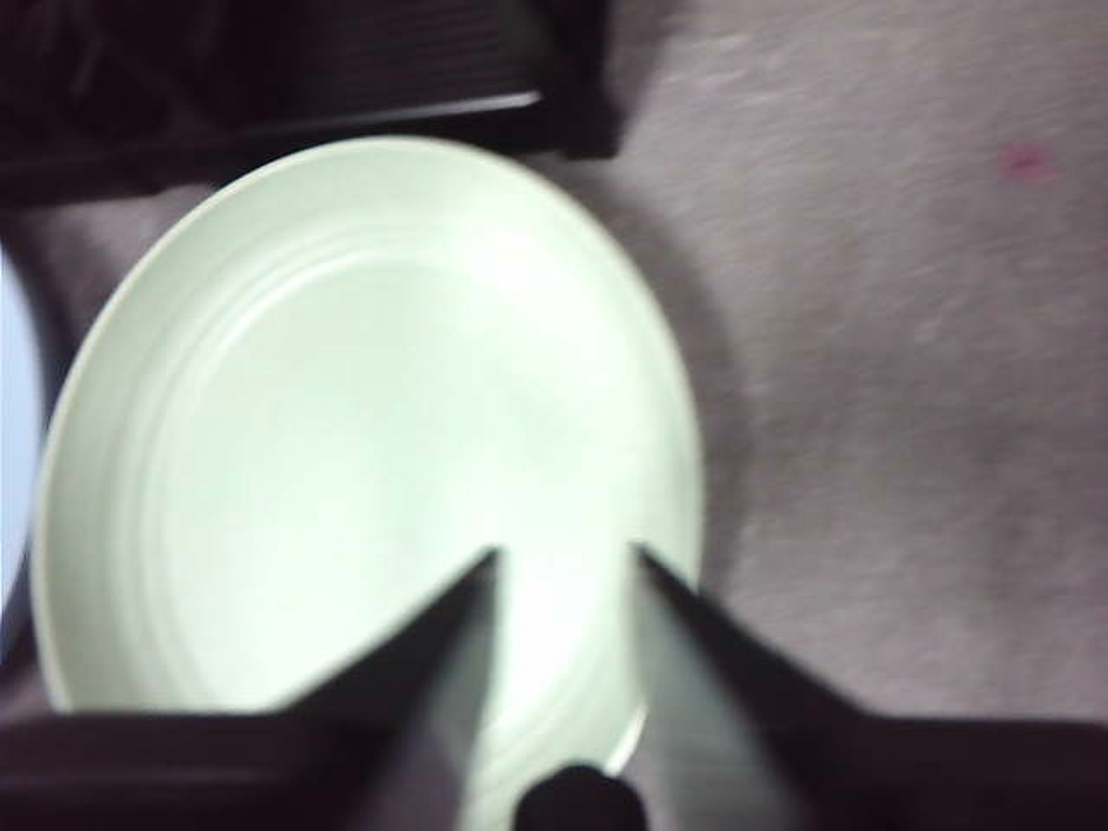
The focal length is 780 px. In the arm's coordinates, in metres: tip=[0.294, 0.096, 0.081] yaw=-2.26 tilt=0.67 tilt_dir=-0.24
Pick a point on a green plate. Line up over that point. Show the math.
Green plate: at (366, 418)
Where the gripper would land: (656, 574)
Gap right in the image ≈ -0.089 m
Gap up in the image ≈ 0.046 m
Image right, in the arm's axes = (cos(yaw), sin(yaw)) = (cos(-2.26), sin(-2.26)) = (-0.636, -0.772)
Image up, in the arm's axes = (-sin(yaw), cos(yaw)) = (0.772, -0.636)
Move = gap right × image right + gap up × image up = -0.089 × (-0.636, -0.772) + 0.046 × (0.772, -0.636) = (0.092, 0.039) m
Goal = tip + move = (0.294, 0.096) + (0.092, 0.039) = (0.386, 0.135) m
Distance to move = √(0.092² + 0.039²) = 0.100 m
Lined up before moving (within 0.02 m)? 0.100 ≥ 0.02, so no
